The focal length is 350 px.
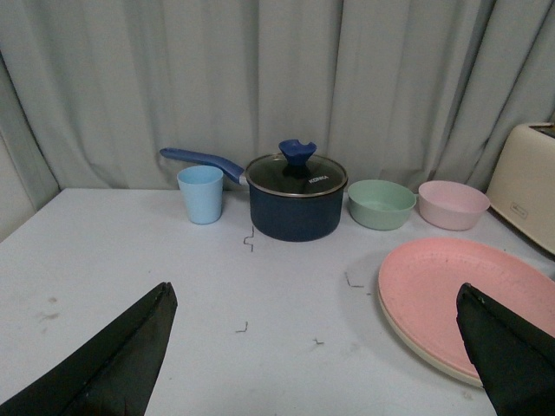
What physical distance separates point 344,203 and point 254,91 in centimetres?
27.2

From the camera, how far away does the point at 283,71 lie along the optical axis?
1.808 feet

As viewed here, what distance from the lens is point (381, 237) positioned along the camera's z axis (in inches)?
23.06

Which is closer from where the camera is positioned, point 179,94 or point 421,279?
point 421,279

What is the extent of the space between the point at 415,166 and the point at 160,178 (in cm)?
50.3

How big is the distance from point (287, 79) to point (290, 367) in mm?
427

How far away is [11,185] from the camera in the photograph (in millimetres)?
586

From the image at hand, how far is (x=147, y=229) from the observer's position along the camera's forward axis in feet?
1.952

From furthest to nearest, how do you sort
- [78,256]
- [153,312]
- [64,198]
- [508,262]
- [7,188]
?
[64,198] > [7,188] > [78,256] > [508,262] > [153,312]

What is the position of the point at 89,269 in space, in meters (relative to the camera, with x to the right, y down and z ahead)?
(-0.276, 0.083, 0.506)

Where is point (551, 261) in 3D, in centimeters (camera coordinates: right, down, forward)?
(43.0, 7.6, 53.9)

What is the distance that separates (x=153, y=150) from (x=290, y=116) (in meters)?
0.259

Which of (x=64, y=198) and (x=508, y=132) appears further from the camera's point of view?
(x=64, y=198)

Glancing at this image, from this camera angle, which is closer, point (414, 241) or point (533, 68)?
point (414, 241)

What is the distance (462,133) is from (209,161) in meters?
0.456

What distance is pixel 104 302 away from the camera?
44.8cm

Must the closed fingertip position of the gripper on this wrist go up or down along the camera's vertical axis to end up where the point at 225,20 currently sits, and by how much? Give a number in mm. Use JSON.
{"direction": "up", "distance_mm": 309}

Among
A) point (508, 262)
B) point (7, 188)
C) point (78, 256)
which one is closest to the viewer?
point (508, 262)

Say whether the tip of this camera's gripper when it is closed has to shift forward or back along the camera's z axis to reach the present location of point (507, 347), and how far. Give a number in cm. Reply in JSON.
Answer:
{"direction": "back", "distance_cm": 2.2}

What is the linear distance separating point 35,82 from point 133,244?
31.0 cm

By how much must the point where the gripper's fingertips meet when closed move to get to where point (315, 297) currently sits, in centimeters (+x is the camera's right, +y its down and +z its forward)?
(4.1, 9.1, 35.7)

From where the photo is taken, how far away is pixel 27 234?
0.578m

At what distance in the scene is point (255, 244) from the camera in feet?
1.844

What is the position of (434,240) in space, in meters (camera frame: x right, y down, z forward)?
(0.230, 0.040, 0.507)

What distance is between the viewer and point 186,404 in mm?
334

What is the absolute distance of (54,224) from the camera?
60.2cm

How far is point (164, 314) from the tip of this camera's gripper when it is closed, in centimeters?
4.1
